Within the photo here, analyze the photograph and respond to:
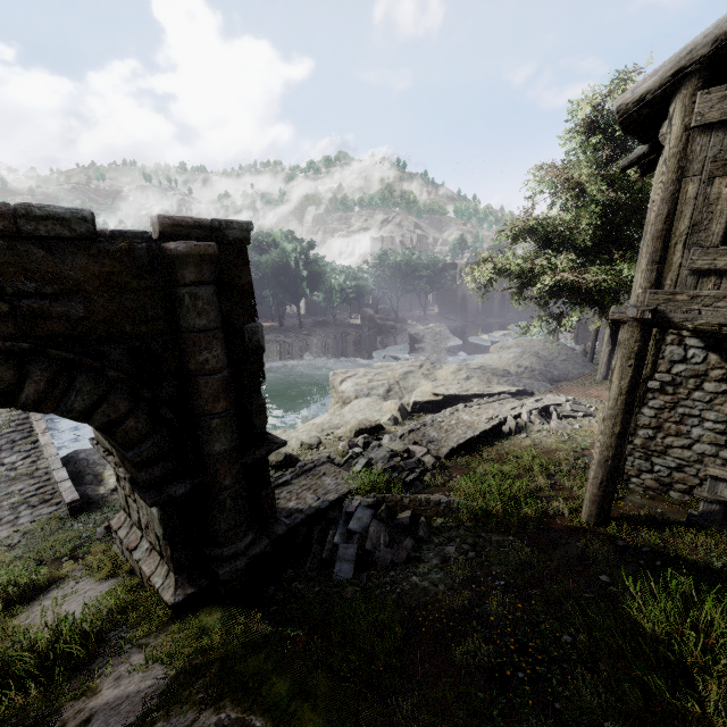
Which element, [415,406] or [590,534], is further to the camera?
[415,406]

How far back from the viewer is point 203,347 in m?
5.19

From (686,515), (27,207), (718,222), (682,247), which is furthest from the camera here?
(686,515)

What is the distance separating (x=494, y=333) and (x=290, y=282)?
3046 centimetres

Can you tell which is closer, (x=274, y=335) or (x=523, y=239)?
(x=523, y=239)

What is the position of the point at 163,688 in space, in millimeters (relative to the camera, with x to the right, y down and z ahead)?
(-2318, 3763, 4203)

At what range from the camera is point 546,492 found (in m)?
8.33

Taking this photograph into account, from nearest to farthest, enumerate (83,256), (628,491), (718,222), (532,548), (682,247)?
(83,256) → (718,222) → (682,247) → (532,548) → (628,491)

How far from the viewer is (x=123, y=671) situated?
451cm

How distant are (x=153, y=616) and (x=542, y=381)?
2196 cm

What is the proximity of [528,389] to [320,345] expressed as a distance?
2790cm

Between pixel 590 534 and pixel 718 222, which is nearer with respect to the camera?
pixel 718 222

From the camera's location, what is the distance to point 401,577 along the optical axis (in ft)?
20.2

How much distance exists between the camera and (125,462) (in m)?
5.43

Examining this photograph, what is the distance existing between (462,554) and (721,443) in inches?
219

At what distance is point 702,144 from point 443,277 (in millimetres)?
69856

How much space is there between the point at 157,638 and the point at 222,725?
6.12ft

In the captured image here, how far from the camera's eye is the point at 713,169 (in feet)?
16.4

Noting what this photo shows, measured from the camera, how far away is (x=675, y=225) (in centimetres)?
546

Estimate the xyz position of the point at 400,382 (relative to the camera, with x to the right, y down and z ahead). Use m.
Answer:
(2.09, 1.06, 20.62)

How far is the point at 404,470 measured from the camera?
32.6 ft

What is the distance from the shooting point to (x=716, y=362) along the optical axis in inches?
275

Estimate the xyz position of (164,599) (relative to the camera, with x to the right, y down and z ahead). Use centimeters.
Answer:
(-304, 359, 554)
